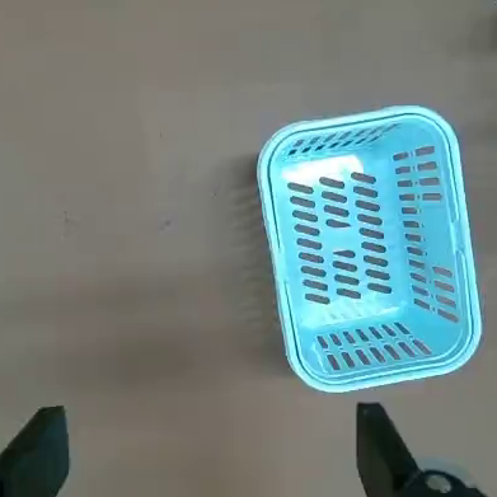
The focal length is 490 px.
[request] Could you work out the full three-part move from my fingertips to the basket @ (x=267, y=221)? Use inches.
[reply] 1.2in right, 1.2in up, 13.3in forward
